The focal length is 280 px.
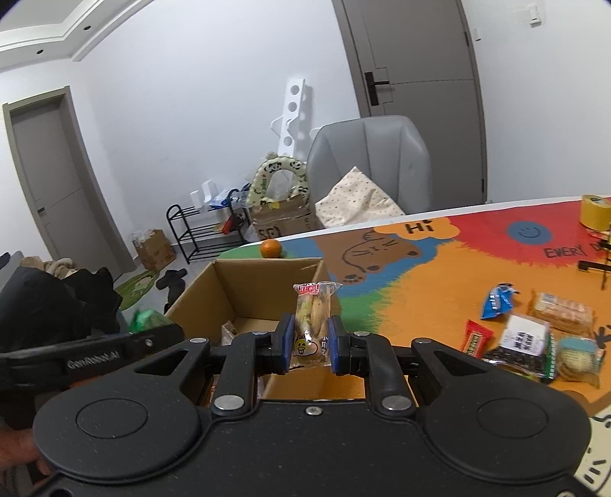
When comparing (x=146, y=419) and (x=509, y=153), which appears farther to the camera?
(x=509, y=153)

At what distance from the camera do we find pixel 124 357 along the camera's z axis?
132mm

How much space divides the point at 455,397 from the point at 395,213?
39.40 inches

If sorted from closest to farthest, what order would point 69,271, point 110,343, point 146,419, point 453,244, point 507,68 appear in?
point 146,419, point 110,343, point 453,244, point 507,68, point 69,271

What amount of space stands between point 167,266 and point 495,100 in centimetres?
281.8

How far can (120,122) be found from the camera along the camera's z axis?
73.65 inches

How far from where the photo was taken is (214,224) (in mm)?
2265

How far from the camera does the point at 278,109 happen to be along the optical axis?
1.75 m

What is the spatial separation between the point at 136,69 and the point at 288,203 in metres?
1.73

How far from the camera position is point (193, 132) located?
1.89 metres

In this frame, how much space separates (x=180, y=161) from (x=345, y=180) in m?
1.60

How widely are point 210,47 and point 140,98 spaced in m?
0.74

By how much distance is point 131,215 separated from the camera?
2.35m

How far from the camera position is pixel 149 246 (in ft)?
7.25

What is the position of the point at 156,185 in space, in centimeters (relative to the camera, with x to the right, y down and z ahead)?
(-134.9, -57.8, 215.1)

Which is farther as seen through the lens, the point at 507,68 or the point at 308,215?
the point at 308,215

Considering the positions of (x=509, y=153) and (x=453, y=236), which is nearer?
(x=453, y=236)

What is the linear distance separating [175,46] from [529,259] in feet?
7.80

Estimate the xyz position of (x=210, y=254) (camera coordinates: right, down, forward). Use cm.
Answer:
(-85.9, 1.9, 229.0)

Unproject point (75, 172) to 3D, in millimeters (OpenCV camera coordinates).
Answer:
(-2197, -738, 1886)

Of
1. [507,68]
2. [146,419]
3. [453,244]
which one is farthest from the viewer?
[507,68]

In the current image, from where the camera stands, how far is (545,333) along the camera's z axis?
21.7 cm

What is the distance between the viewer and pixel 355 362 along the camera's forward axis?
93 millimetres
